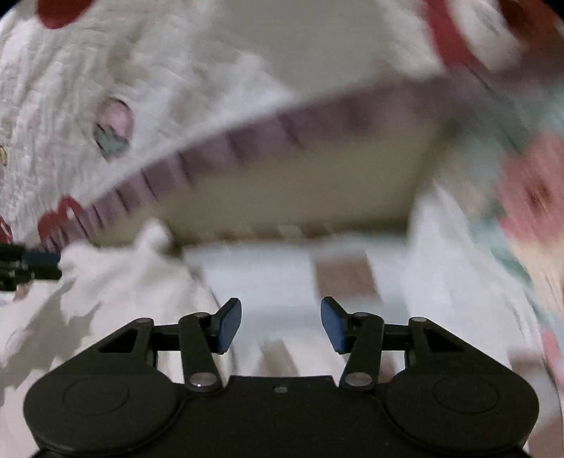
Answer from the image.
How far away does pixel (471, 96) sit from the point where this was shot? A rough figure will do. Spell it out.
one hundred eighty-six millimetres
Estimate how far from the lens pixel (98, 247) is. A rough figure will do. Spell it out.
three hundred eighty-three millimetres
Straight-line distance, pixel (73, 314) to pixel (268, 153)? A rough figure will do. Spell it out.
three hundred sixty-seven millimetres
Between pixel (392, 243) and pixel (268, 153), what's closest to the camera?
pixel (268, 153)
